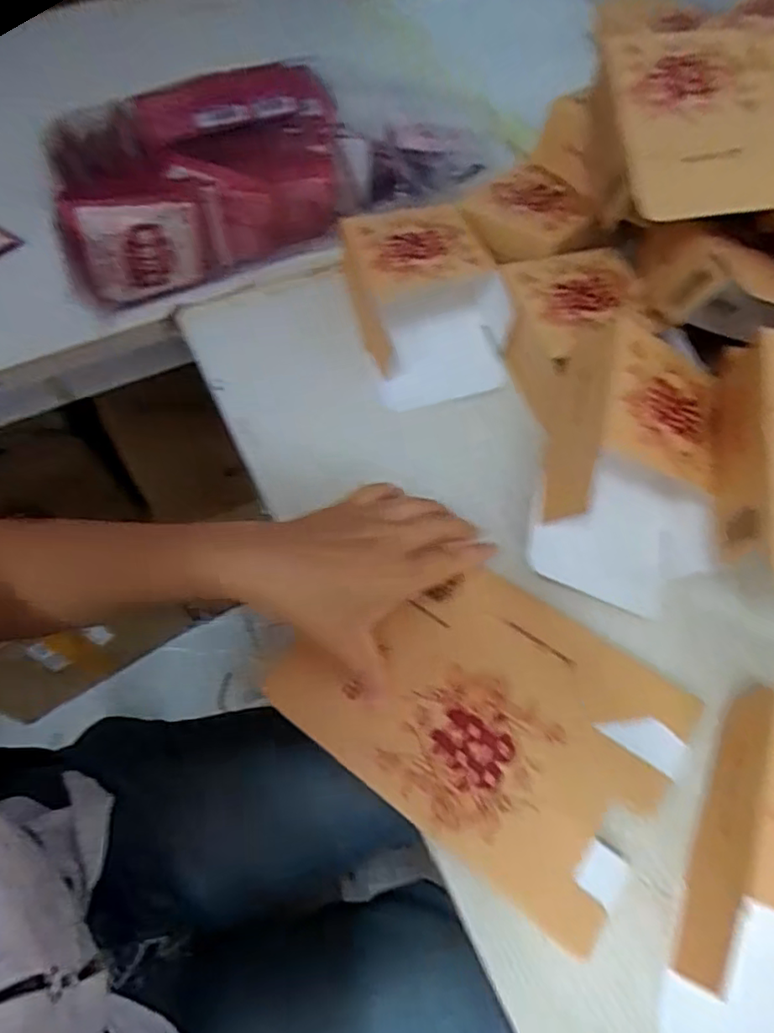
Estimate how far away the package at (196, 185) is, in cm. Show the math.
Edge pixels: (54, 223), (337, 137)
Real size ≈ 27.1 cm
Size in pixels = √((337 − 54)² + (223 − 137)²) = 296 px
Focal length ≈ 610 px
Distance from the camera = focal length × real size / size in pixels = 610 × 27.1 / 296 = 55.8 cm
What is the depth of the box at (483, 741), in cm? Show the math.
Edge pixels: (276, 655), (604, 923)
Real size ≈ 24.1 cm
Size in pixels = √((604 − 276)² + (923 − 655)²) = 424 px
Distance from the camera = focal length × real size / size in pixels = 610 × 24.1 / 424 = 34.7 cm
